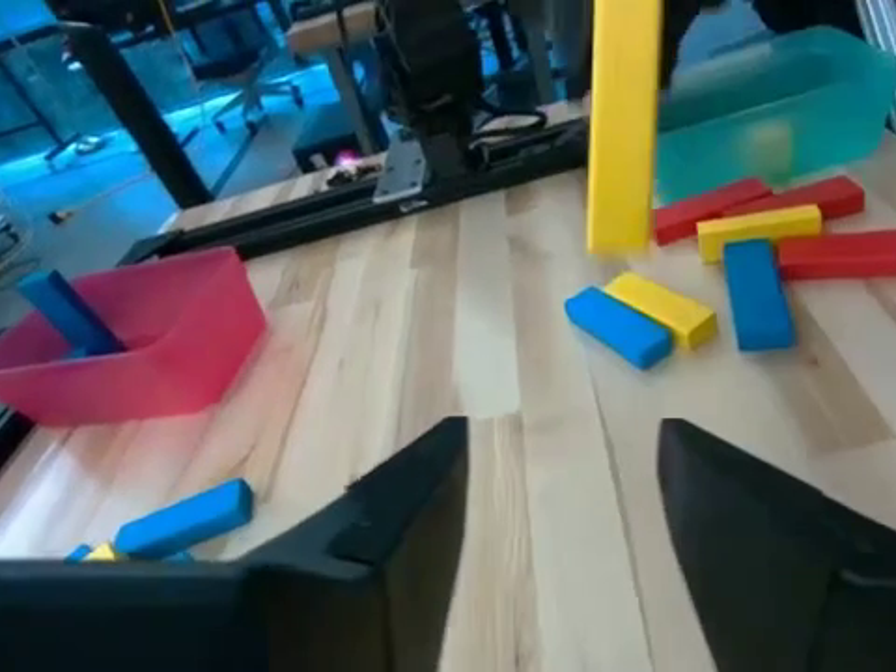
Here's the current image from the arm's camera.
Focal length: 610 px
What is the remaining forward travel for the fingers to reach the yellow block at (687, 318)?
Moving straight along its axis, the tool tip reaches the level of the yellow block at (687, 318) after 24.5 cm.
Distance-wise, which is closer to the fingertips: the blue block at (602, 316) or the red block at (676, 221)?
Measured against the blue block at (602, 316) and the red block at (676, 221), the gripper tips sit closer to the blue block.
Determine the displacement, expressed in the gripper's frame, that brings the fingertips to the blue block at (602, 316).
The hand-frame displacement from the fingertips to the blue block at (602, 316) is 4.5 cm to the right, 5.9 cm down and 26.7 cm forward.
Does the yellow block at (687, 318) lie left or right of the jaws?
In this image, the yellow block at (687, 318) sits on the gripper's right.
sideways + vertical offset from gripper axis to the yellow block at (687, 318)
In gripper coordinates, pointing the fingers straight at the yellow block at (687, 318) calls for a shift of 9.2 cm to the right and 5.3 cm down.
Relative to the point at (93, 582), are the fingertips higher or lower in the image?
The fingertips are higher in the image.
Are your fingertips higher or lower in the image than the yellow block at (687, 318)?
The fingertips are lower in the image.
